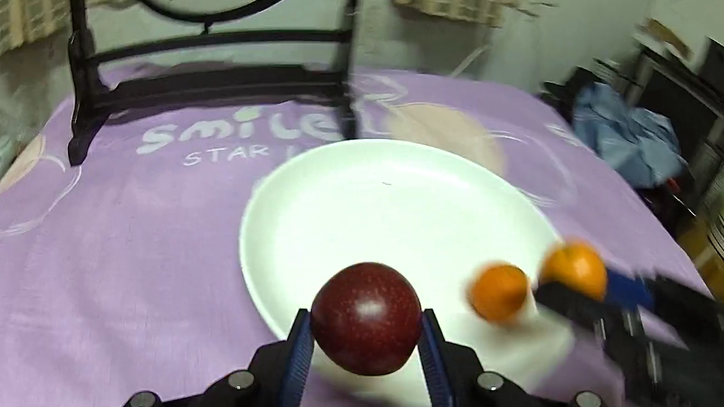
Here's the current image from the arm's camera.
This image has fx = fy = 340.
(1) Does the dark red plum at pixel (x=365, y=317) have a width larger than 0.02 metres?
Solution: yep
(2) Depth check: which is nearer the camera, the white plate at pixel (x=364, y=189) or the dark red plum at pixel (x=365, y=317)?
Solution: the dark red plum
